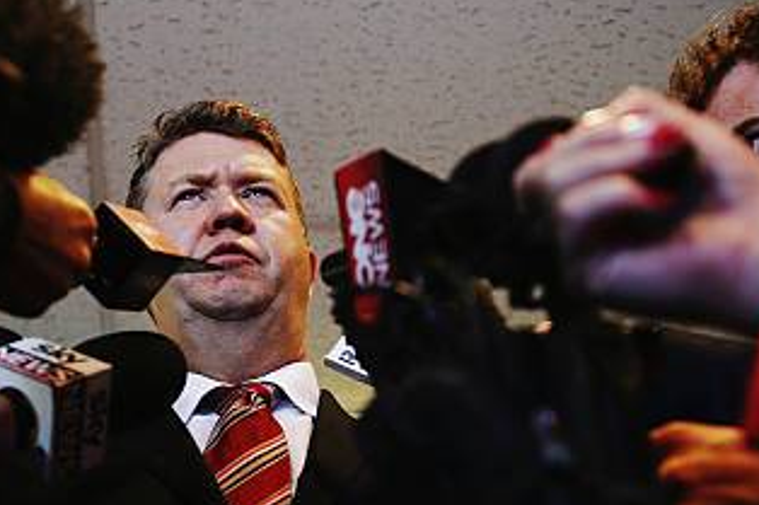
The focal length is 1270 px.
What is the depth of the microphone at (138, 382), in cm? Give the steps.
Opposite edges: (109, 332), (146, 425)
Physical size across the view: about 9.5 cm
Apparent size = sqrt((146 - 109)^2 + (425 - 332)^2) = 100 px
Distance from the camera = focal length * physical size / apparent size = 1270 * 9.5 / 100 = 120.7 cm
